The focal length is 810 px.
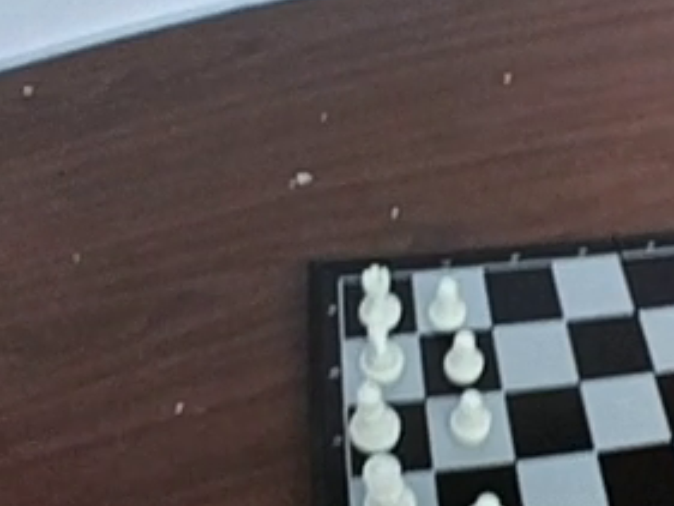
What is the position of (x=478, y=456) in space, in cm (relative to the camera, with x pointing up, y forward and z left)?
(-7.9, 30.1, -5.3)

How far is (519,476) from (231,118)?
0.886 ft

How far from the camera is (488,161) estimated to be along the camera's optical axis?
0.421 m

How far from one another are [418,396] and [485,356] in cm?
3.4

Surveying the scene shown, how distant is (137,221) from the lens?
421mm

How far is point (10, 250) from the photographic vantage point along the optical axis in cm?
41.9

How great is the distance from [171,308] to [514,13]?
0.965 ft

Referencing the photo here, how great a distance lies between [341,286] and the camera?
1.180ft

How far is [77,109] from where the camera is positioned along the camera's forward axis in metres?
0.487

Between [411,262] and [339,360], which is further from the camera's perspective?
[411,262]

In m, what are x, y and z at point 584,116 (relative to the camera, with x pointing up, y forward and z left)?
(0.077, 0.436, -0.139)

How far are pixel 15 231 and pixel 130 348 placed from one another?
112 mm

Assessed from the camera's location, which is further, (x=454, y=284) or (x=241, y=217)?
(x=241, y=217)

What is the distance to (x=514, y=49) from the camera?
1.575 feet

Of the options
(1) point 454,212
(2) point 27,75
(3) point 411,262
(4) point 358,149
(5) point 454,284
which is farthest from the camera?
(2) point 27,75

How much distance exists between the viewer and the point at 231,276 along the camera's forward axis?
1.282ft

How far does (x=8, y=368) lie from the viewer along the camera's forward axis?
0.372 metres

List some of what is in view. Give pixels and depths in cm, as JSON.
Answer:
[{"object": "board", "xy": [656, 404], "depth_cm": 30.4}]
